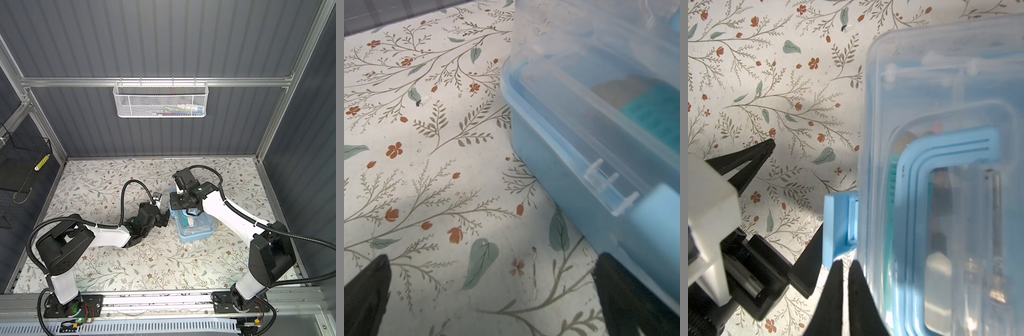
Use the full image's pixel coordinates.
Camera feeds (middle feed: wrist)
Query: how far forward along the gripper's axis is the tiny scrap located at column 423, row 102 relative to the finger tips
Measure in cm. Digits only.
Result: 17.7
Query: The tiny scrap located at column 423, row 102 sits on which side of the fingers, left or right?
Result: left
